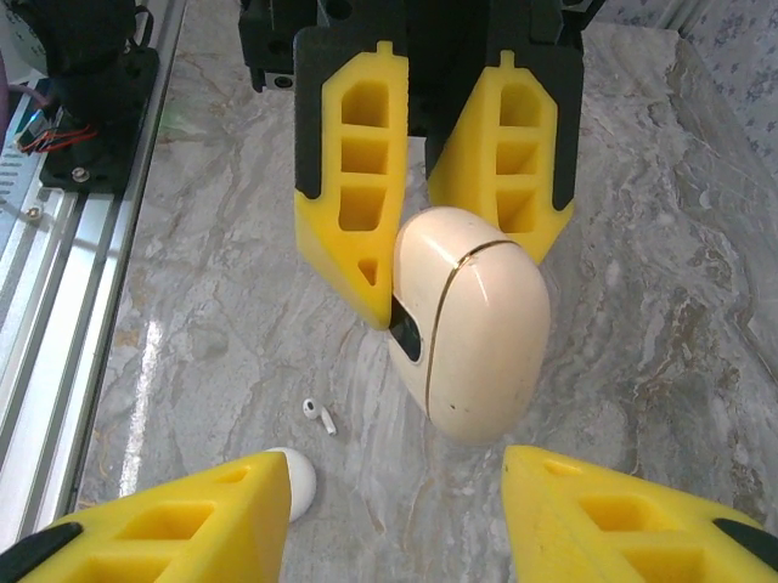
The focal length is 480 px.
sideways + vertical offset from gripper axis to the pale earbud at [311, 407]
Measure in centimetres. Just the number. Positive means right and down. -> -6.1, 16.2
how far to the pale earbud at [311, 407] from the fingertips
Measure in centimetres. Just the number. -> 27.5
